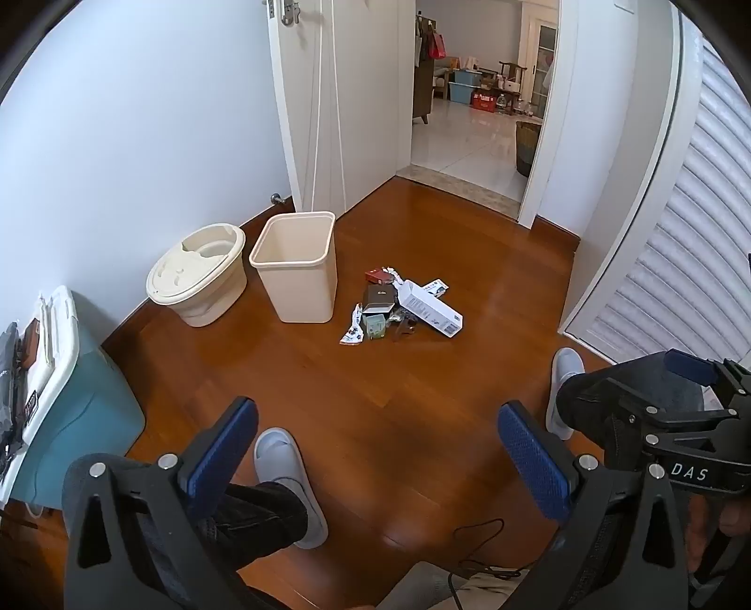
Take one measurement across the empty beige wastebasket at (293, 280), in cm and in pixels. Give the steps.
Actual size: about 33.8 cm
Endpoints: (292, 213), (294, 323)
Size in the image = sqrt((294 - 292)^2 + (323 - 213)^2) = 110 px
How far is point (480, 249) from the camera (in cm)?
112.3
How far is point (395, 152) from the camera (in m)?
1.46
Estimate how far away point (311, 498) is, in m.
0.52
